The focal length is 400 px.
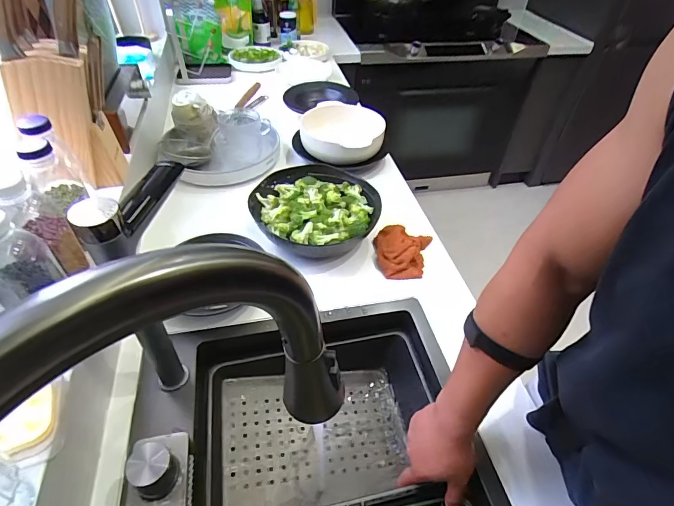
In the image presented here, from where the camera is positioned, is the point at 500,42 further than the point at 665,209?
Yes

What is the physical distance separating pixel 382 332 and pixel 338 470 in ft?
0.751

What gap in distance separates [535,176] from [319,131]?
6.201 ft

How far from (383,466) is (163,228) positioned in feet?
2.471

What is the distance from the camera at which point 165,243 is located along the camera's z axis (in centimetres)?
102.0

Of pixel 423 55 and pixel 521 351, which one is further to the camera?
pixel 423 55

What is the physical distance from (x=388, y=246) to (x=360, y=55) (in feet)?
3.988

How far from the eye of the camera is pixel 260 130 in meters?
1.034

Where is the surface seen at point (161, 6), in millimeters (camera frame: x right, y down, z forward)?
(-590, -825, 1334)

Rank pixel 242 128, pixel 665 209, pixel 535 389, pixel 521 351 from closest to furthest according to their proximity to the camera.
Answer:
pixel 665 209
pixel 521 351
pixel 535 389
pixel 242 128

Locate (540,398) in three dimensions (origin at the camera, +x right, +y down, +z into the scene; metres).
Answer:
(0.285, 0.203, 0.557)

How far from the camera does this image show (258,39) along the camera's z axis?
171.0 cm

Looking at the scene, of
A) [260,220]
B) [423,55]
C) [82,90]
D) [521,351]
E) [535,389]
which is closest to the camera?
[521,351]

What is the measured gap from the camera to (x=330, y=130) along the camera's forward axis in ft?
3.395

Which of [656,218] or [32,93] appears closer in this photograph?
[656,218]

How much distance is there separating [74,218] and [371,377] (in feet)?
1.779

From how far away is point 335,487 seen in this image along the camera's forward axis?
591 millimetres

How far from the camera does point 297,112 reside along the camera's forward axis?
3.822 ft

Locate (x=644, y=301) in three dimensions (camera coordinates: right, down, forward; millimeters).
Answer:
(201, 32, 261)

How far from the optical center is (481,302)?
1.476 ft

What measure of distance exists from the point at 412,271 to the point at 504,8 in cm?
194.6

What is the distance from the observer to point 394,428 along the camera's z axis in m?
0.674

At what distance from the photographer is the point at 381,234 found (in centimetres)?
79.9
